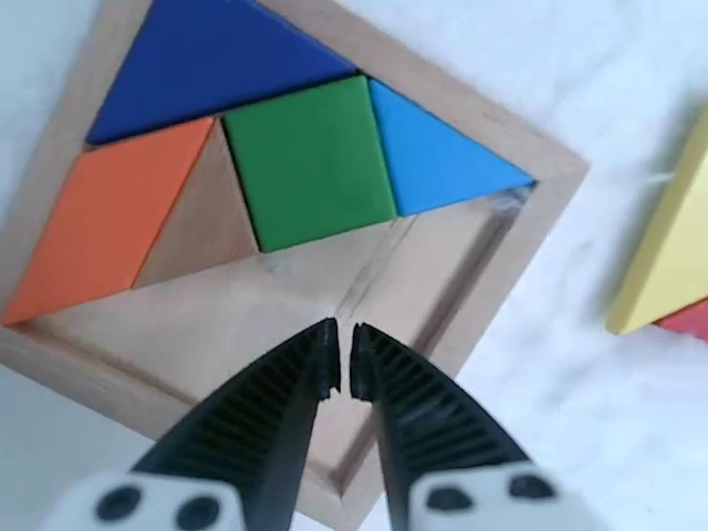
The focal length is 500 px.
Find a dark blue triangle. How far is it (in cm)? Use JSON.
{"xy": [211, 56], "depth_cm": 12.6}
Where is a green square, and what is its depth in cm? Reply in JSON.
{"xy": [311, 160], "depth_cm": 12.9}
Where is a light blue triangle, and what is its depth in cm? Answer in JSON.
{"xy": [437, 149], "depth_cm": 12.9}
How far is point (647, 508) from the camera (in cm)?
16.0
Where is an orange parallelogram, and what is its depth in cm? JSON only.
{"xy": [101, 232], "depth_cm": 13.2}
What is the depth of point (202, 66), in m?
0.13
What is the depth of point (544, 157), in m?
0.13
